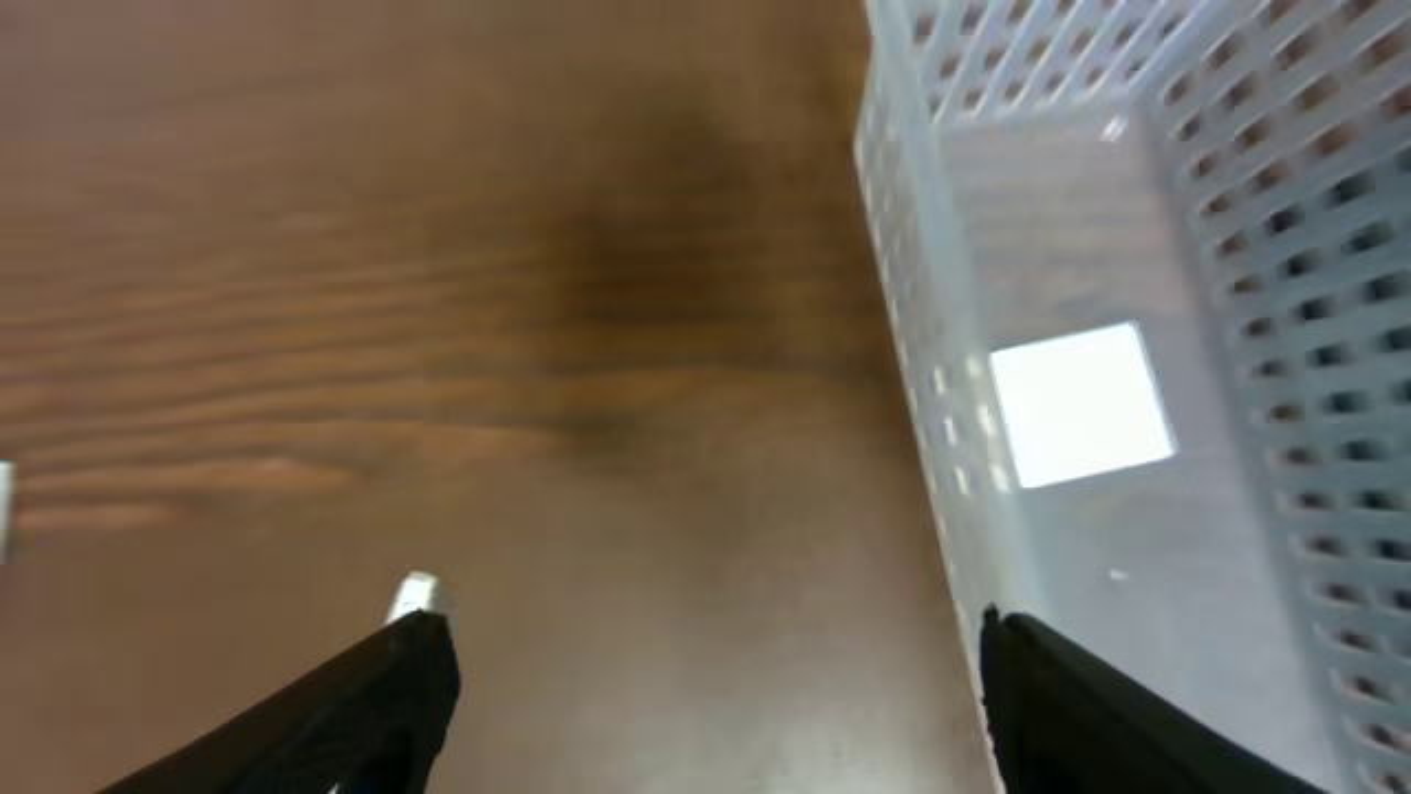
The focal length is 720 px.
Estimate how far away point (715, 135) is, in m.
0.252
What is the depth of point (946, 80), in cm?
21.7
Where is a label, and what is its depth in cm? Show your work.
Location: (1076, 406)
Edge pixels: (1066, 336), (1098, 474)
Span in pixels = √((1098 - 1066)² + (474 - 336)²) = 142 px
True span ≈ 4.6 cm
Depth = focal length · true span / span in pixels = 720 · 4.6 / 142 = 23.3 cm
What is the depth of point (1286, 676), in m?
0.222
